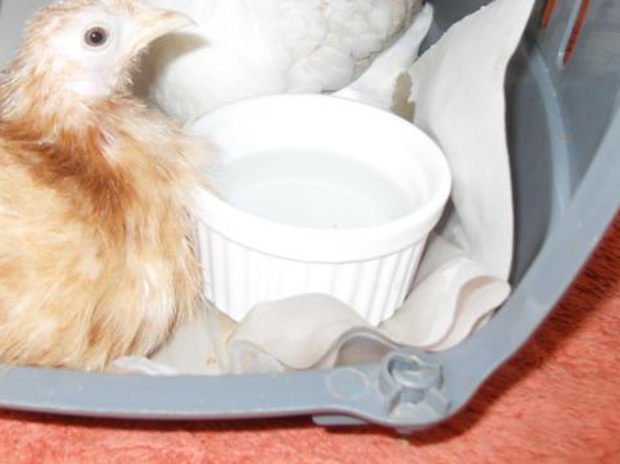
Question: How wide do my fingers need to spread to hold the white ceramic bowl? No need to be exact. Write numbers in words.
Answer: eighty-eight millimetres

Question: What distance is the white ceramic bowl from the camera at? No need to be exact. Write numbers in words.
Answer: four hundred twenty-one millimetres

